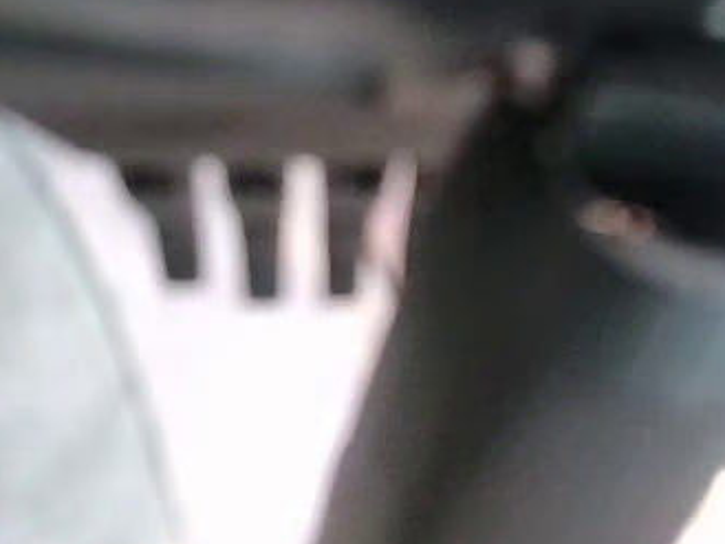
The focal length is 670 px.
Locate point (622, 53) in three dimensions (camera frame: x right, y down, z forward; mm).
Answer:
(20, -16, 55)

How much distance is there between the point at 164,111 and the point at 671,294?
4.8cm

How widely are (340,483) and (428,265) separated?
0.030m

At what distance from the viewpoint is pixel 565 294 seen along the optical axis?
1.99 inches

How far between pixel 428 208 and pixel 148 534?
1.300 ft

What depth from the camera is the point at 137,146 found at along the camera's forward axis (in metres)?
0.075

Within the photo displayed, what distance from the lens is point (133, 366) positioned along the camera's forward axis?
35.1 cm

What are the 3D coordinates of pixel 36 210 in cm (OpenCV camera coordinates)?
(-13.4, -2.5, 26.9)

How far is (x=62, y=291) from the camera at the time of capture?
0.291 metres

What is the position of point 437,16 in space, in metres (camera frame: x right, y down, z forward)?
(0.005, -0.019, 0.052)

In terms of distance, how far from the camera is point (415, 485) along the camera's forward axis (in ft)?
0.206

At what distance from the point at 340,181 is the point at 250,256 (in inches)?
1.64

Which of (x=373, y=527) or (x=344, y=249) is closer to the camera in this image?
(x=373, y=527)

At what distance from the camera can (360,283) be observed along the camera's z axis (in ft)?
0.537

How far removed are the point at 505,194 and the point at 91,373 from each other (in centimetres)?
30.6

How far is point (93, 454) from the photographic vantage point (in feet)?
1.080

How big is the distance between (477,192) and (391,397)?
22mm

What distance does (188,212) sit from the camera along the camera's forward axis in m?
0.137

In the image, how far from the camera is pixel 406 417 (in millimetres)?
64

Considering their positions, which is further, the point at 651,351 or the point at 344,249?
the point at 344,249
